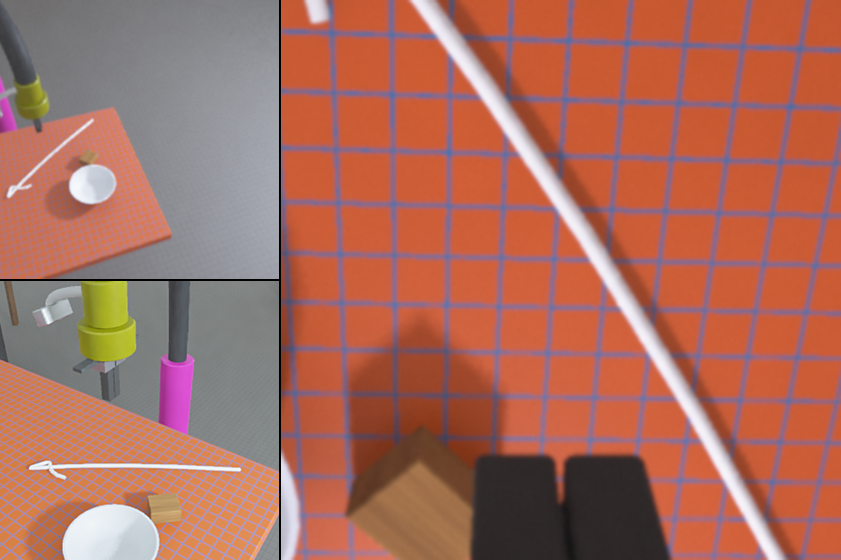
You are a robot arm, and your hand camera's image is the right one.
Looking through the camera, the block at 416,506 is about 296 mm away.
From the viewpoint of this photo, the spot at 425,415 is 308 mm away.
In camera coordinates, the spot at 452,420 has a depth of 310 mm.
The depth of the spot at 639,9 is 255 mm.
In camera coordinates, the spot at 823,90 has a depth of 273 mm.
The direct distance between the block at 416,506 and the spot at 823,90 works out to 209 mm.
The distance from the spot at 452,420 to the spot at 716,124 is 150 mm.
